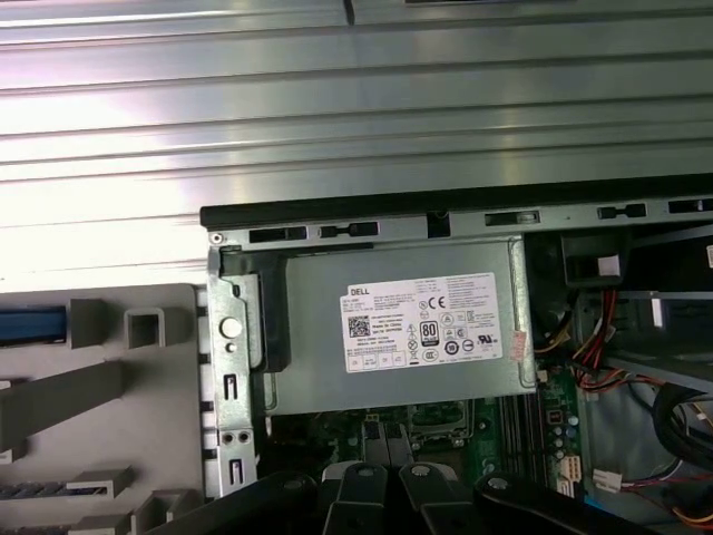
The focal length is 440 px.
Question: What's the distance to the spot at pixel 172,339 from the camera position? I need it in centimetres. Roughly is fine. Digits only.
Answer: 34

Question: Is the spot at pixel 665,392 nearer to the camera than the spot at pixel 552,173, or the other way round?
Answer: spot at pixel 665,392

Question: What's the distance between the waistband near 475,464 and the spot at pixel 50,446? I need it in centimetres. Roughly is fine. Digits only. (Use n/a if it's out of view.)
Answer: n/a

Question: Point to a grey fixture, then give the depth in centimetres. (Use n/a if it's out of view.)
Answer: 113,390, 35 cm

